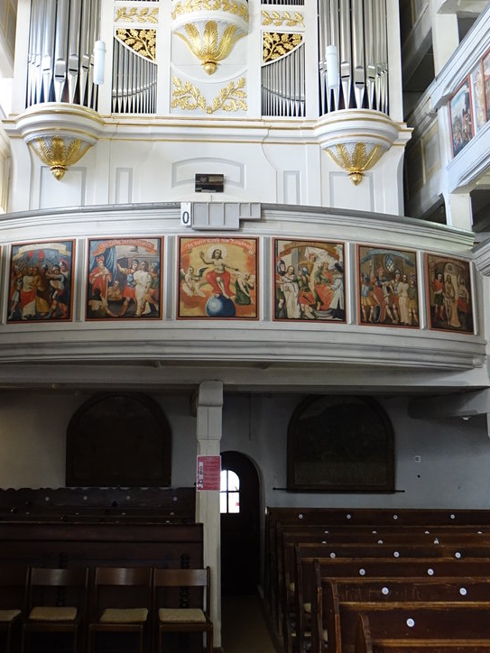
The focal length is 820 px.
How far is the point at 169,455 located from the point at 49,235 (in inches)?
218

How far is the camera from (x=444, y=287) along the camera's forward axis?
9685 millimetres

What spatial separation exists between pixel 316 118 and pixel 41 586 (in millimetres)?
7116

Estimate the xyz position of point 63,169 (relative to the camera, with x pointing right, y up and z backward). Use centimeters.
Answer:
(-257, 223, -1136)

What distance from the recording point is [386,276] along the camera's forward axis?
30.3 ft

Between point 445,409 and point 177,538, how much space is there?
4668 millimetres

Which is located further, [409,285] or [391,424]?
[391,424]

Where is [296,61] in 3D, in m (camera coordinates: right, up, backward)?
(0.77, 3.94, -11.98)

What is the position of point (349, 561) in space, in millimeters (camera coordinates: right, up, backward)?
(869, -1956, -7136)

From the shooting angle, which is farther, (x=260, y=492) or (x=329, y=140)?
(x=260, y=492)

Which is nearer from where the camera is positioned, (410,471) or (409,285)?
(409,285)

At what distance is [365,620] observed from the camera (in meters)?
4.71

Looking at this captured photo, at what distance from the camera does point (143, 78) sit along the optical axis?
11.8 meters

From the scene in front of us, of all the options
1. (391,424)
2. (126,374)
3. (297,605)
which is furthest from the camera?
(391,424)

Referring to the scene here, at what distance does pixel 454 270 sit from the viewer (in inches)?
387

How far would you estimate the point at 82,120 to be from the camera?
1107cm

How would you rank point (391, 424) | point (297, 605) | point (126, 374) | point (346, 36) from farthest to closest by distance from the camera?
point (391, 424) → point (346, 36) → point (126, 374) → point (297, 605)

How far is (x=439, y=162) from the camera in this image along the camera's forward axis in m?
11.4

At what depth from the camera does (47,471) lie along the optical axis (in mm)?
13538

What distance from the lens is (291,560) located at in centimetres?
893

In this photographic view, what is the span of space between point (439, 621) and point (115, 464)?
8728mm

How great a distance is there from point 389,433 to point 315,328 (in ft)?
18.6

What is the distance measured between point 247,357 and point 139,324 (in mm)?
1201
